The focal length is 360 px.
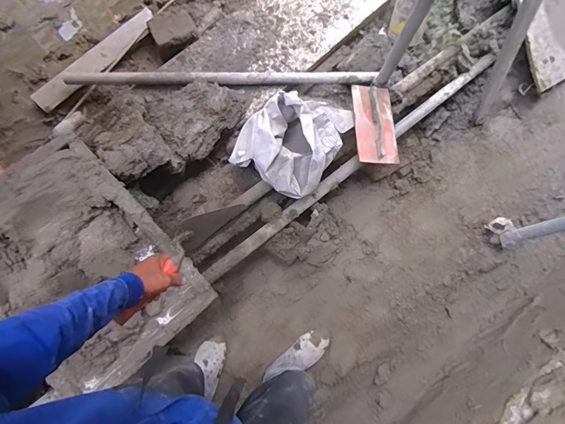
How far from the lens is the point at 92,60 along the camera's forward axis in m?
1.575

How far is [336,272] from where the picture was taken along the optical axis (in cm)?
140.7

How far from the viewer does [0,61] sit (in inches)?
59.33

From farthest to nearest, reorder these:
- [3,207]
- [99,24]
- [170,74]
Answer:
[99,24]
[170,74]
[3,207]

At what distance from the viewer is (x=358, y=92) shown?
54.59 inches

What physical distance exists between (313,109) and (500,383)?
1.096m

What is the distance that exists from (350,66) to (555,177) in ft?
3.491

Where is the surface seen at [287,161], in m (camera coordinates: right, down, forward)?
(0.019, -0.175, 1.239)

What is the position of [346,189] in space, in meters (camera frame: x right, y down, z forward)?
(0.272, -0.097, 1.515)

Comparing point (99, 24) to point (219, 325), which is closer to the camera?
point (219, 325)

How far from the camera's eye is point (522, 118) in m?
1.637

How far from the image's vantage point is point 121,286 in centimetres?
58.8

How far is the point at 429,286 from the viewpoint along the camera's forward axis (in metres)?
1.444

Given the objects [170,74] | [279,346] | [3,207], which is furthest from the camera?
[170,74]

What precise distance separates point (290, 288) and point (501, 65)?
1138mm

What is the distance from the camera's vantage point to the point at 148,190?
4.603 ft

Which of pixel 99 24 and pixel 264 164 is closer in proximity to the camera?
pixel 264 164

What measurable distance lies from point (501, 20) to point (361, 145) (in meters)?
0.977

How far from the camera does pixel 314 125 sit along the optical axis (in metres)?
1.254

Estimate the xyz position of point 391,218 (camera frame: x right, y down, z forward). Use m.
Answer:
(0.464, 0.028, 1.527)

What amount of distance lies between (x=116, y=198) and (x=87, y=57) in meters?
0.848

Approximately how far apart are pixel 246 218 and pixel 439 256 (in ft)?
2.703
